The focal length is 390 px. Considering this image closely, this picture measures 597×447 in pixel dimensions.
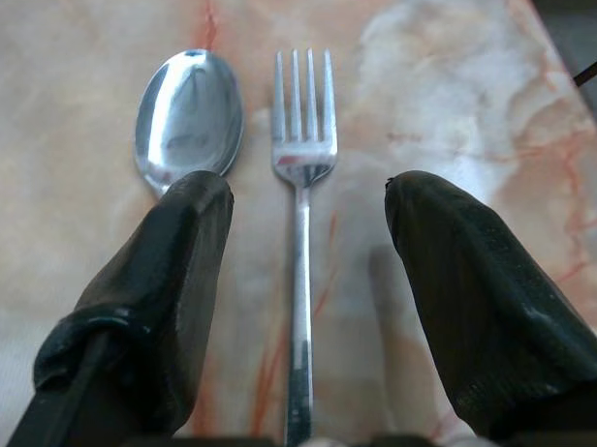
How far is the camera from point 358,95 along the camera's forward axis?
0.153 meters

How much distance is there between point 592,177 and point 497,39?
0.073 meters

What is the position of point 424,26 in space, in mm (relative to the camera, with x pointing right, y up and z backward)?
(56, 87, -171)

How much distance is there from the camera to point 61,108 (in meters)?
0.160

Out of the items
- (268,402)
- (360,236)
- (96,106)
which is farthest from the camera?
(96,106)

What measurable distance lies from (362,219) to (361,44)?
88 millimetres

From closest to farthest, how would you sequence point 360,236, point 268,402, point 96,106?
point 268,402 → point 360,236 → point 96,106

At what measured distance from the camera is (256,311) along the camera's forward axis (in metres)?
0.112

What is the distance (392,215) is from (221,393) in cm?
6.5

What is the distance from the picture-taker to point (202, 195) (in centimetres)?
7.9

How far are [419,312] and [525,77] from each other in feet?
0.384

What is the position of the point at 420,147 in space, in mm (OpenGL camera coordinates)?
(43, 27, -139)

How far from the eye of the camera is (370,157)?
5.40 inches

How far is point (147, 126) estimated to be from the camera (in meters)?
0.132

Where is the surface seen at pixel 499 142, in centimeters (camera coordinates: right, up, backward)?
(7.2, 2.9, -13.9)

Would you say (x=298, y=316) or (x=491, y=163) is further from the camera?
(x=491, y=163)

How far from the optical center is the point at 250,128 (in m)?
0.146

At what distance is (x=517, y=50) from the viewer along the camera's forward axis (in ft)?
0.527

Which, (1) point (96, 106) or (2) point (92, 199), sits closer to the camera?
(2) point (92, 199)

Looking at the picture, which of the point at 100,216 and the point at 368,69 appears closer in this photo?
the point at 100,216

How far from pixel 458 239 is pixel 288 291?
59 millimetres

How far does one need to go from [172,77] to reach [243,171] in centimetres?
4.1

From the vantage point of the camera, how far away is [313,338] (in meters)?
0.107
